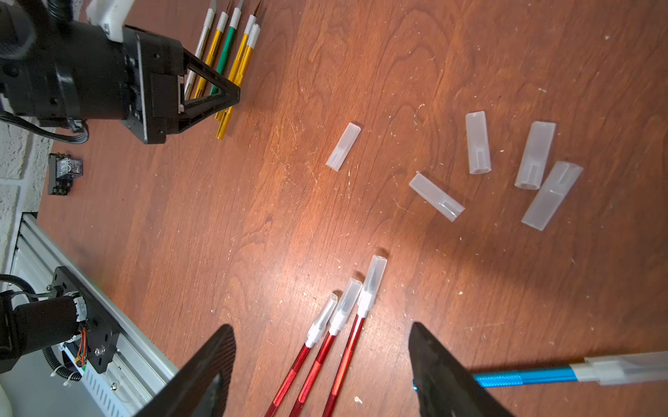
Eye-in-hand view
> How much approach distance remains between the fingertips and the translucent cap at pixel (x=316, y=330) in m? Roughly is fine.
0.08
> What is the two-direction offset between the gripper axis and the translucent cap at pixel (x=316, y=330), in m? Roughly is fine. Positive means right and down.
(-0.01, 0.10)
